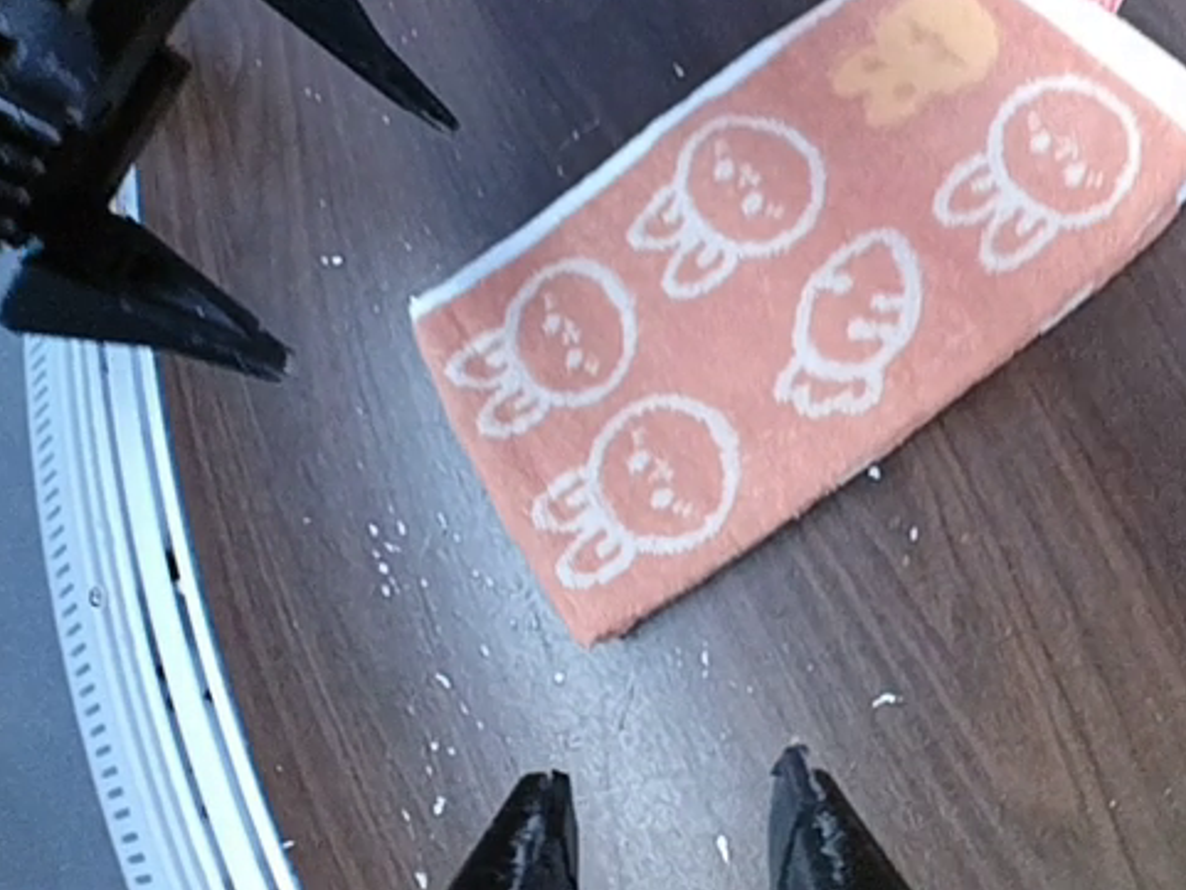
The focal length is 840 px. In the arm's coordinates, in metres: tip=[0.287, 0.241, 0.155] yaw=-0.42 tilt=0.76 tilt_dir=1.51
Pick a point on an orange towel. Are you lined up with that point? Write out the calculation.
Orange towel: pixel (920, 171)
Where the gripper would land, going straight down: (836, 686)
Offset right in the image: about 0.039 m
Offset up in the image: about 0.149 m
Image right, in the arm's axes = (cos(yaw), sin(yaw)) = (cos(-0.42), sin(-0.42)) = (0.913, -0.408)
Image up, in the arm's axes = (-sin(yaw), cos(yaw)) = (0.408, 0.913)
Move = offset right * image right + offset up * image up = 0.039 * (0.913, -0.408) + 0.149 * (0.408, 0.913) = (0.096, 0.120) m
New position = tip + move = (0.287, 0.241) + (0.096, 0.120) = (0.383, 0.361) m
Length of the move = sqrt(0.096^2 + 0.120^2) = 0.154 m
Lined up (within 0.02 m)? 0.154 >= 0.02, so no
